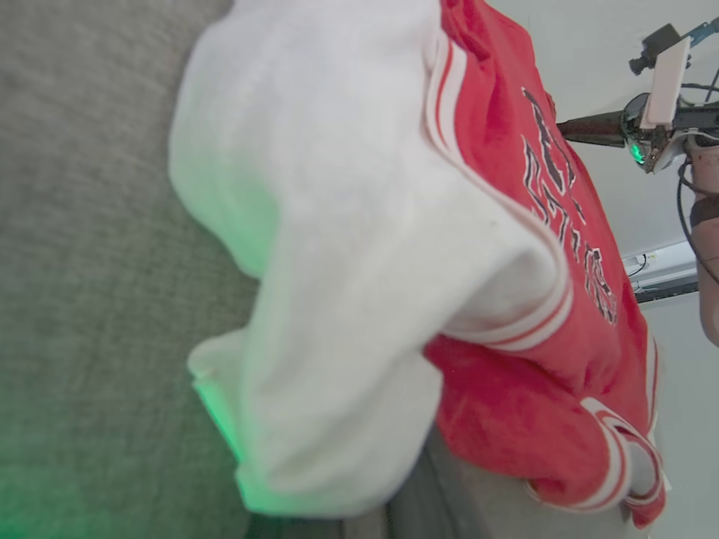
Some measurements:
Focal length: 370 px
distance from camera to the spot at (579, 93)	61.3 cm
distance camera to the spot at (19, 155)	4.6 cm
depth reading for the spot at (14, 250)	4.5 cm
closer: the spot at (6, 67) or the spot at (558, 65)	The spot at (6, 67)
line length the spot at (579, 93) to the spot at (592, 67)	5.4 cm
